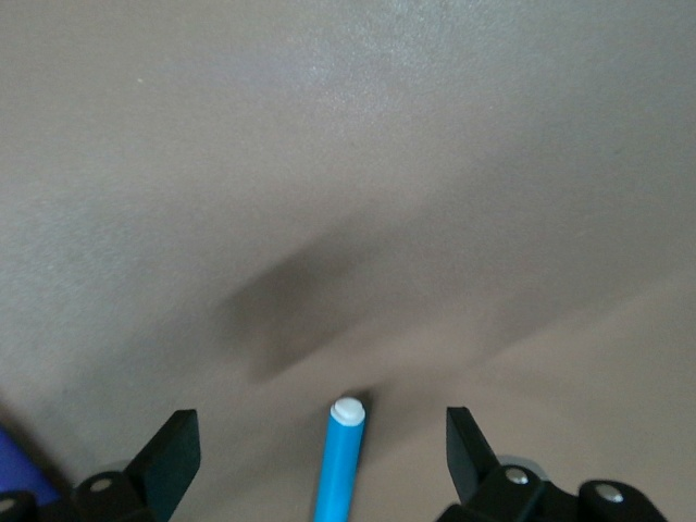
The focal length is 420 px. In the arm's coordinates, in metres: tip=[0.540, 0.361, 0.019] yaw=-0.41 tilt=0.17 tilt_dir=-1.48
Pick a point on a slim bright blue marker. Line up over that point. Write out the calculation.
Slim bright blue marker: pixel (346, 419)
Where the gripper would land: (321, 386)
Gap right in the picture ~ 0.009 m
Gap up in the picture ~ -0.009 m
Picture right, in the arm's axes = (cos(yaw), sin(yaw)) = (cos(-0.41), sin(-0.41)) = (0.917, -0.399)
Picture up, in the arm's axes = (-sin(yaw), cos(yaw)) = (0.399, 0.917)
Move = gap right * picture right + gap up * picture up = 0.009 * (0.917, -0.399) + (-0.009) * (0.399, 0.917) = (0.005, -0.012) m
Target = tip + move = (0.540, 0.361) + (0.005, -0.012) = (0.545, 0.349) m
Length of the move = sqrt(0.005**2 + (-0.012)**2) = 0.013 m
Lined up already (within 0.02 m)? 0.013 < 0.02, so yes
